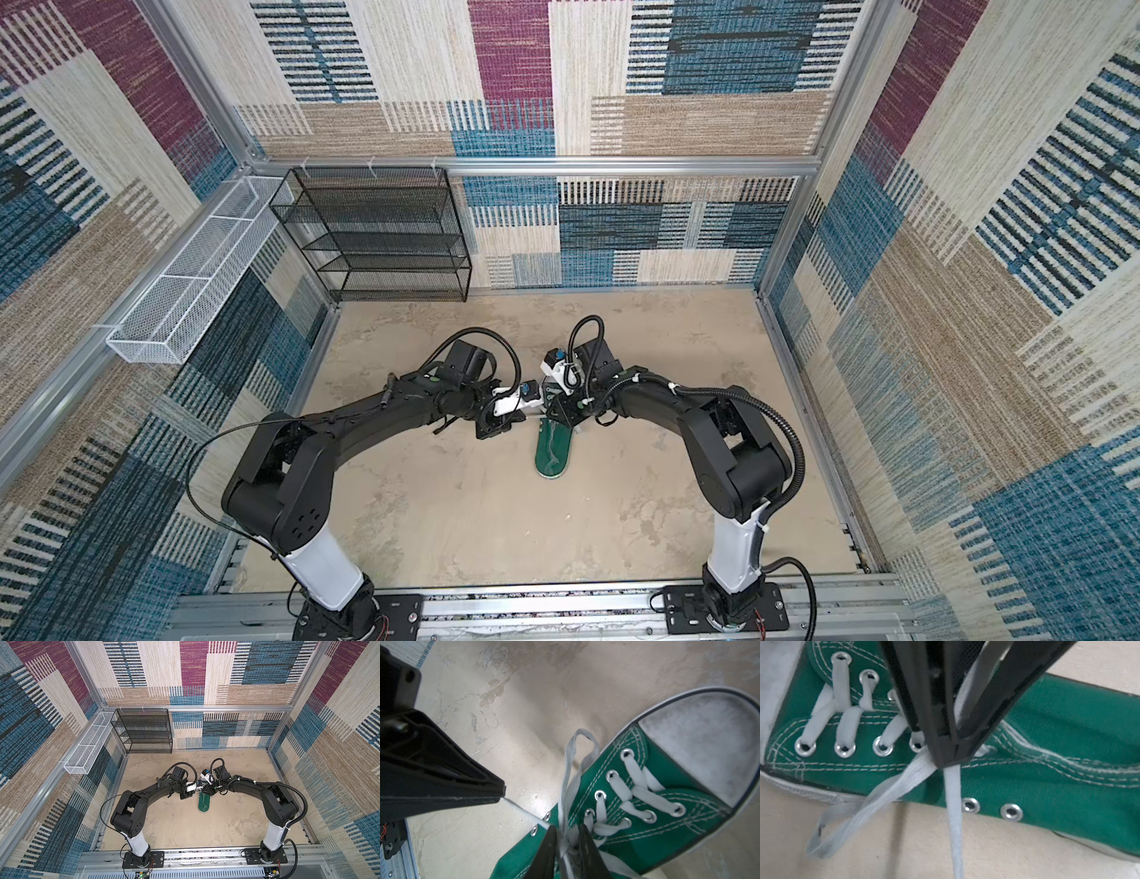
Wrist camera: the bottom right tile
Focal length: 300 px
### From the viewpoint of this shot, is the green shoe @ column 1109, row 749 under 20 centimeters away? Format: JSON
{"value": true}

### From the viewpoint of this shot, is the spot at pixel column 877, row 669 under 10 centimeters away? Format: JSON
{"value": false}

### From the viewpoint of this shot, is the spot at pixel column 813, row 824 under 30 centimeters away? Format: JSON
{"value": true}

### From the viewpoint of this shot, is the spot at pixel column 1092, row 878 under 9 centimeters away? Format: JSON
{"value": false}

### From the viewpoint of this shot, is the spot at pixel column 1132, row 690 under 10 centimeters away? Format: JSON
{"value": false}

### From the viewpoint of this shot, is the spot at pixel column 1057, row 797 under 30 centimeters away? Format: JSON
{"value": true}

